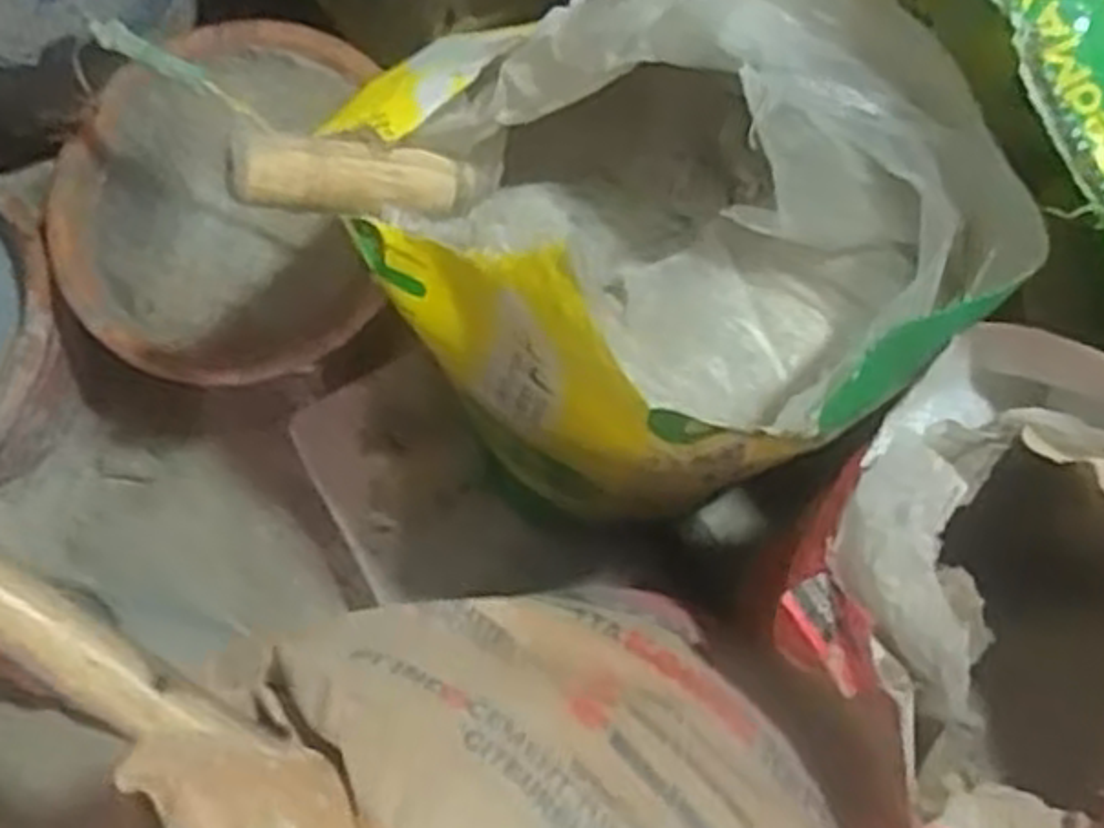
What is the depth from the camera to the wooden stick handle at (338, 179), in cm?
58.9
